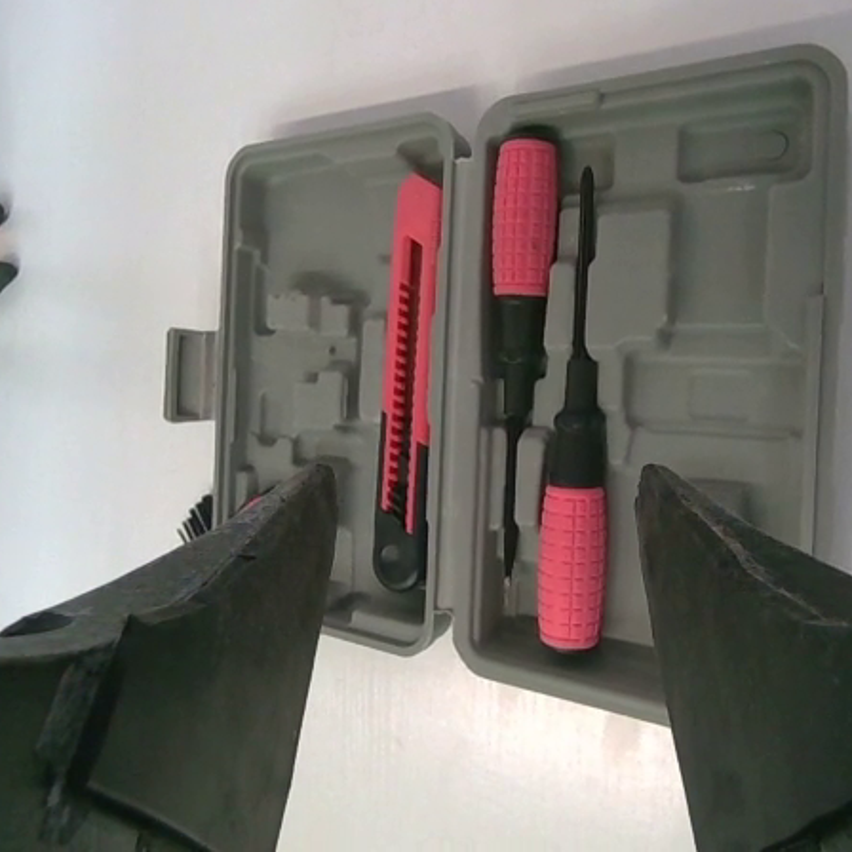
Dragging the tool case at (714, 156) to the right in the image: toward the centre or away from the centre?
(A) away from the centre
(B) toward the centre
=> A
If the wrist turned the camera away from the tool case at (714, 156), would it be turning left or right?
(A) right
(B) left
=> B
